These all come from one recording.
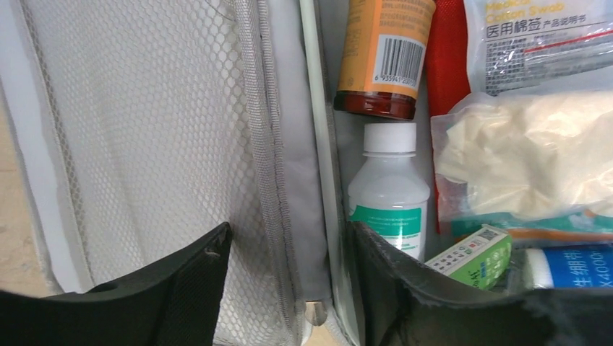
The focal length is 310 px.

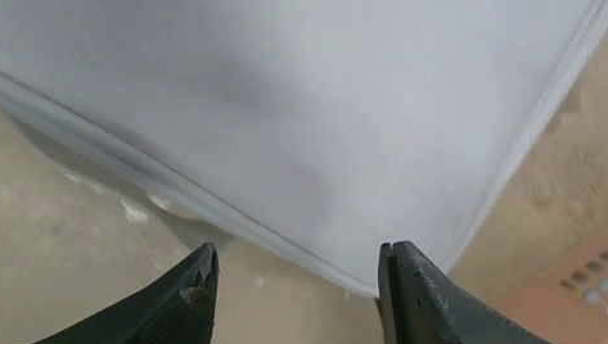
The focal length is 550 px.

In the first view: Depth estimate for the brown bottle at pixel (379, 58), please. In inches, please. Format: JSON {"result_in": 5.9}
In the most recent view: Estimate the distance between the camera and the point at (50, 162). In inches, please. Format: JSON {"result_in": 9.7}
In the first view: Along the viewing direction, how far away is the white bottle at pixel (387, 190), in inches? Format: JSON {"result_in": 6.5}
